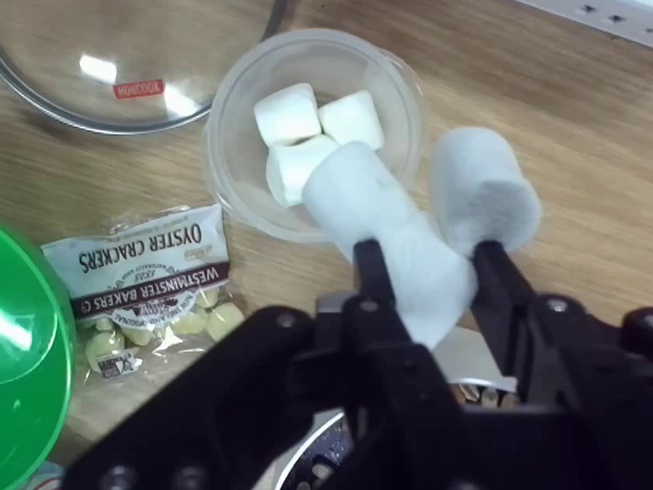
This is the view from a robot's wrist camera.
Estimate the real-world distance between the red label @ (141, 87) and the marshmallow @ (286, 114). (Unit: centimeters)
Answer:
9
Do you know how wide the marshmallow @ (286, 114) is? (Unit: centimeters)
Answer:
3
